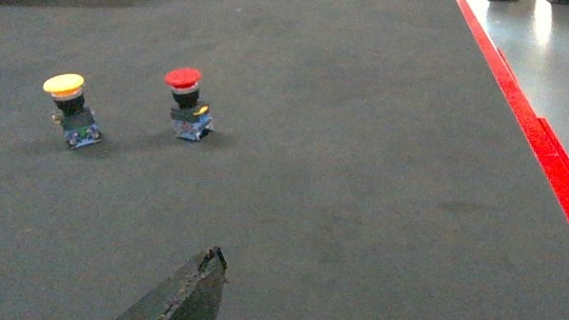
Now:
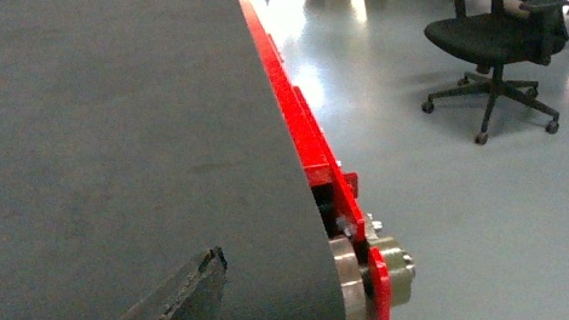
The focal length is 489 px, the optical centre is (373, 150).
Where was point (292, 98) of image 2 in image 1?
[541, 134]
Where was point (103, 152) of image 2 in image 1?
[346, 164]
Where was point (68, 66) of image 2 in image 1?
[303, 60]
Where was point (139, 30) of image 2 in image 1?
[365, 30]
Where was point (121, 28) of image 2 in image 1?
[347, 26]
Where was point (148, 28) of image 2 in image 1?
[373, 28]
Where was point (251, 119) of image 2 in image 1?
[496, 151]
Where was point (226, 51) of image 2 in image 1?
[456, 64]
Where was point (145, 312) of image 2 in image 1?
on the gripper
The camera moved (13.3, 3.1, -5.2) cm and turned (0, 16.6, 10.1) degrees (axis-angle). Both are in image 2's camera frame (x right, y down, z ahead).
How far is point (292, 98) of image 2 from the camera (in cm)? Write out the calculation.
In image 1: (541, 134)
Lens distortion: small
With the camera's turn undone = (541, 134) rotated by (0, -16.6, -10.1) degrees = (389, 119)
Disparity in x = 389 − 292 = 97 px
Pixels from centre = 389 − 373 = 16 px
Depth = (focal length × move right − pixels from centre × move ahead) ÷ disparity = (489 × 13.3 − 16 × (-5.2)) ÷ 97 = (6503.7 − (-83.2)) ÷ 97 = 6586.9 ÷ 97 = 67.9 cm
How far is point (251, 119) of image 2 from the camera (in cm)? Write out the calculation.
In image 1: (496, 151)
Lens distortion: small
With the camera's turn undone = (496, 151) rotated by (0, -16.6, -10.1) degrees = (351, 142)
Disparity in x = 351 − 251 = 100 px
Pixels from centre = 351 − 373 = -22 px
Depth = (focal length × move right − pixels from centre × move ahead) ÷ disparity = (489 × 13.3 − (-22) × (-5.2)) ÷ 100 = (6503.7 − 114.4) ÷ 100 = 6389.3 ÷ 100 = 63.9 cm
